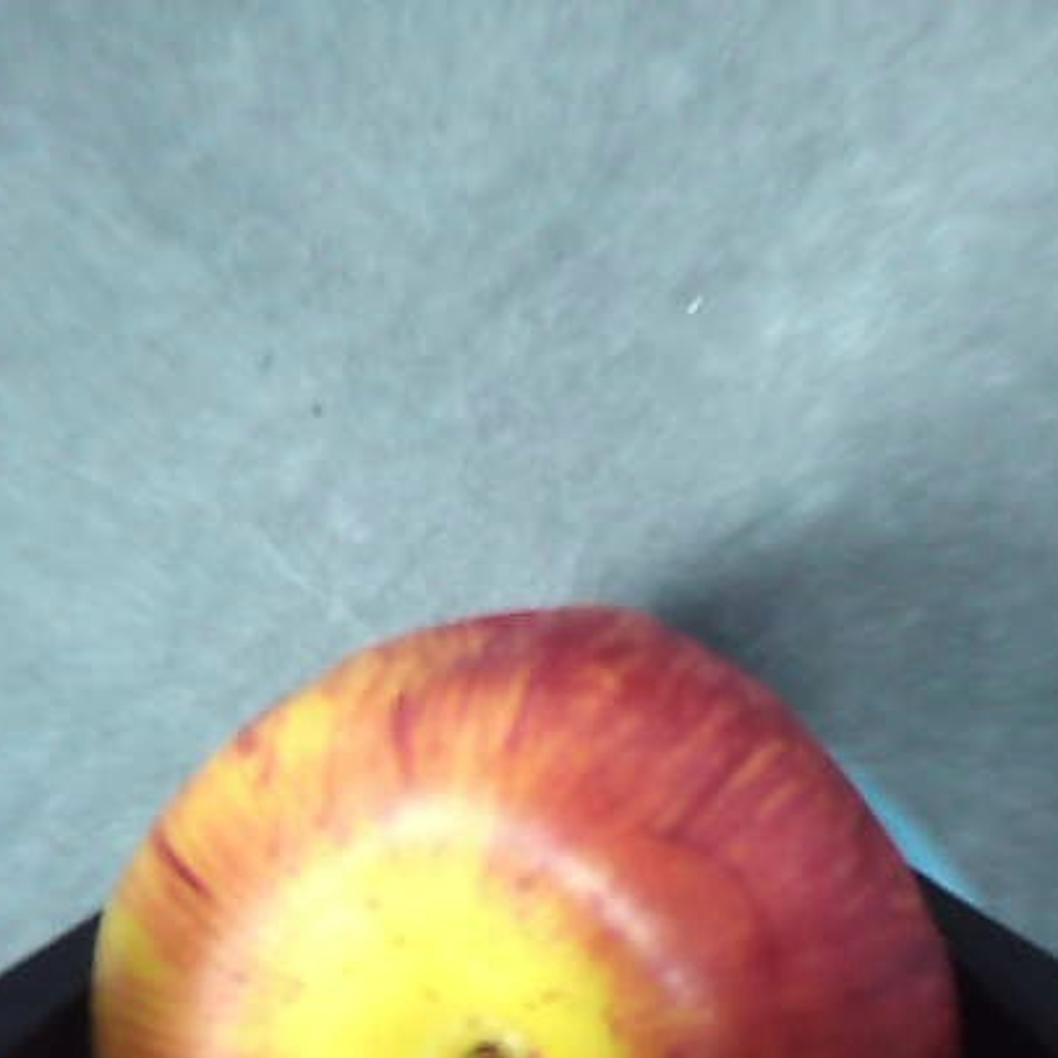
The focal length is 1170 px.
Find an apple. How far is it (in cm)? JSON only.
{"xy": [523, 946], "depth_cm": 7.7}
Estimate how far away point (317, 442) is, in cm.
21.0
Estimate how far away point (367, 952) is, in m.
0.078
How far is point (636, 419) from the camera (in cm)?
21.0
